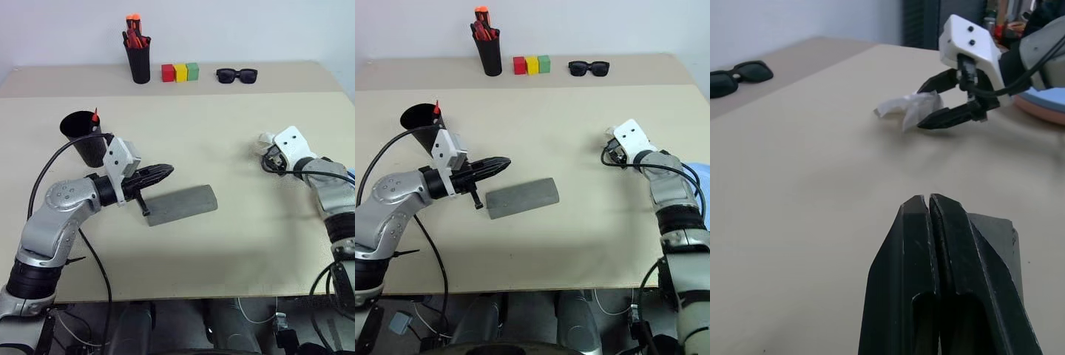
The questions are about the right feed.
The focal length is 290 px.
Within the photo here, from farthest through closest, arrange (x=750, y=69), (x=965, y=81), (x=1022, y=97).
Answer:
(x=750, y=69)
(x=1022, y=97)
(x=965, y=81)

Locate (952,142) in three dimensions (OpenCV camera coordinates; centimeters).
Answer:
(7.7, -4.2, 34.6)

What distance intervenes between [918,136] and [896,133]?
29 millimetres

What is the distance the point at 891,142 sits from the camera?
35.2 cm

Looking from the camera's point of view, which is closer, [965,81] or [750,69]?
[965,81]

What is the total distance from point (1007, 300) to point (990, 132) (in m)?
0.331

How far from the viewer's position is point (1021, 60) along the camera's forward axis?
294mm

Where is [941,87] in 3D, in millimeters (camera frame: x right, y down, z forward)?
(70, -117, 380)

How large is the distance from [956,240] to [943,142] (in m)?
0.289

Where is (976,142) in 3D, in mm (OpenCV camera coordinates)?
(105, -42, 344)

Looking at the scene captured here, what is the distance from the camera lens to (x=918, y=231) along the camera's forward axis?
7.1 centimetres

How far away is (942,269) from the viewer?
2.53 inches

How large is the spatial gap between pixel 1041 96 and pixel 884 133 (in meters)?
0.209

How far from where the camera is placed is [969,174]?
11.72 inches

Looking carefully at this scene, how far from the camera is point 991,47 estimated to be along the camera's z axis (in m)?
0.293

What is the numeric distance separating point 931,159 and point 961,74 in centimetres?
9.3

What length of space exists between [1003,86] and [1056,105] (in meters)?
0.106

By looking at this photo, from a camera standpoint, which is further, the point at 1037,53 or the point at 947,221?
the point at 1037,53

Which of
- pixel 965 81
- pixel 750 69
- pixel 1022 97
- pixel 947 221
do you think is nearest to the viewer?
pixel 947 221

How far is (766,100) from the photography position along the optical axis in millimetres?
471

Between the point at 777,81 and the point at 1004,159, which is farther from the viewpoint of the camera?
the point at 777,81

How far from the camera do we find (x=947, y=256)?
65 mm

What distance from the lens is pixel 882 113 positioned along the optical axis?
0.400 meters
